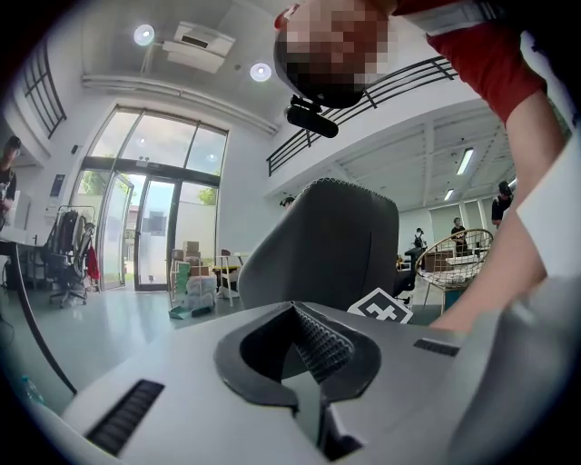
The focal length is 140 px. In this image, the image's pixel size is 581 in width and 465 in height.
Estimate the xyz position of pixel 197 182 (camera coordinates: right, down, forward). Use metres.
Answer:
(-2.081, -1.174, 2.652)

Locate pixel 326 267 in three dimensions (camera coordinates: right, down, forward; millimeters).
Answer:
(61, 56, 219)

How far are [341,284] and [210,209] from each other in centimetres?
329.4

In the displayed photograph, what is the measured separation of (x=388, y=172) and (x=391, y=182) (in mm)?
545

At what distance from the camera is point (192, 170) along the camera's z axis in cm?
257.9

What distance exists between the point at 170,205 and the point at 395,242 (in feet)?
11.289

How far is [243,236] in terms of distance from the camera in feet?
10.078

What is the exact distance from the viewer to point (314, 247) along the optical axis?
20.7 cm

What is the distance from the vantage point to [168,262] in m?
2.159

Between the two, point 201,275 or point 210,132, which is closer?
point 201,275

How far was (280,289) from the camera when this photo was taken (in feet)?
0.684

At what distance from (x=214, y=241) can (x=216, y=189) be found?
1.238 meters

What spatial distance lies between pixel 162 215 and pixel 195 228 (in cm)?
74.0

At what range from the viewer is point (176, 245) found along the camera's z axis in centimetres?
230.5

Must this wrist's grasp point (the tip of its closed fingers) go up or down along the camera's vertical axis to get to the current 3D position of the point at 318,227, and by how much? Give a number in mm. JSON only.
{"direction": "up", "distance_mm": 63}

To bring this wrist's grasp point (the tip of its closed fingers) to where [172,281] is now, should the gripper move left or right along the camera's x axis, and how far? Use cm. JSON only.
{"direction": "left", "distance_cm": 179.3}

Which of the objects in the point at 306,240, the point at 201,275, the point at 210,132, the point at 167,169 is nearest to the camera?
the point at 306,240

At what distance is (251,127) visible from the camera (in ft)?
11.184

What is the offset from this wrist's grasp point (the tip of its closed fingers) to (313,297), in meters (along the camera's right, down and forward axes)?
(0.033, 0.054, 0.106)

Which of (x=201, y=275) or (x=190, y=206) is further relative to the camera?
(x=190, y=206)

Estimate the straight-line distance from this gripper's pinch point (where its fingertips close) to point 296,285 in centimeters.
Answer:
10.0

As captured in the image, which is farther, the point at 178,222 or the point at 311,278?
the point at 178,222

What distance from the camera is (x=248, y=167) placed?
3.276 meters

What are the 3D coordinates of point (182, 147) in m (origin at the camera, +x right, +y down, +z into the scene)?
(-2.518, -2.046, 2.430)

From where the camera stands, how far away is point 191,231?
253.7 cm

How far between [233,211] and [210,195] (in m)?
0.692

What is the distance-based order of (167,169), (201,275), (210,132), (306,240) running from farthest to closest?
1. (210,132)
2. (167,169)
3. (201,275)
4. (306,240)
